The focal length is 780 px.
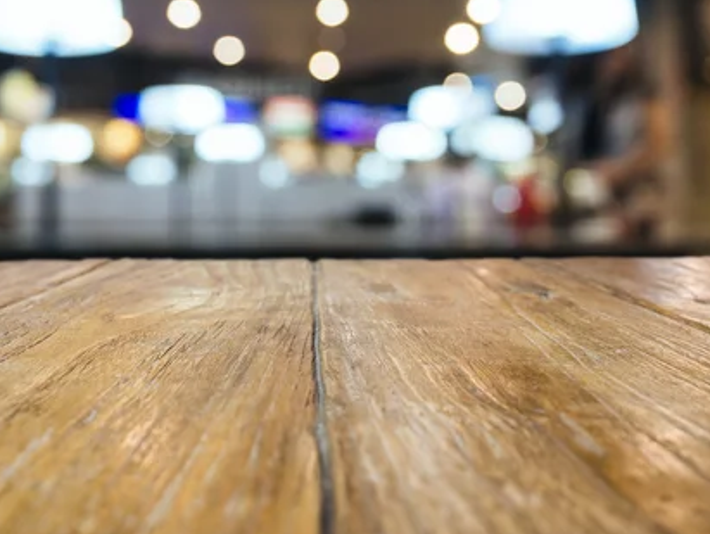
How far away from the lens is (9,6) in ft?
9.24

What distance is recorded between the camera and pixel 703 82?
19.3 feet

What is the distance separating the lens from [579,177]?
7776mm

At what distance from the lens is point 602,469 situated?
0.35 m

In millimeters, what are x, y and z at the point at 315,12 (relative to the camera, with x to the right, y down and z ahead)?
(-403, -2577, 7769)

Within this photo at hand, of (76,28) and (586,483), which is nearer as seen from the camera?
(586,483)

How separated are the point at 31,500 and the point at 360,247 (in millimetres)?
3498

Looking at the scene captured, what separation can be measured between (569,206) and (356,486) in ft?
21.9

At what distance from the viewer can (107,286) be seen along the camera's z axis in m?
0.92

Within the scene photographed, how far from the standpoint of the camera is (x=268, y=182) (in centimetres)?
557

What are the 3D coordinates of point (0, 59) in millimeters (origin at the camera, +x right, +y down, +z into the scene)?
(-4516, -2640, 9545)

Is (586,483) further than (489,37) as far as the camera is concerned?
No

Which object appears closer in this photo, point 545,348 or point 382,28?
point 545,348

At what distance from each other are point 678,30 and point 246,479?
22.0ft

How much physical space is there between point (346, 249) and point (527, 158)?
6.59 m

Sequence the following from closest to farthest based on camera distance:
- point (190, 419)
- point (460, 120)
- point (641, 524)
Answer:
point (641, 524) < point (190, 419) < point (460, 120)

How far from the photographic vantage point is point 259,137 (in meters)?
5.95

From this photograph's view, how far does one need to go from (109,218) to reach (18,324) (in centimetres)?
485

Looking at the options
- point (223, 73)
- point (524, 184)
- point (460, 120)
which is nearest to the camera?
point (524, 184)

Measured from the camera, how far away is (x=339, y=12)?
24.3 ft

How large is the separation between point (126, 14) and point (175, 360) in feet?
26.0

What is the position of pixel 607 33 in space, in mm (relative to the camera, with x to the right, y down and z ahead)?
(967, -897, 3017)

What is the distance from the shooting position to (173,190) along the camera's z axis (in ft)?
17.8
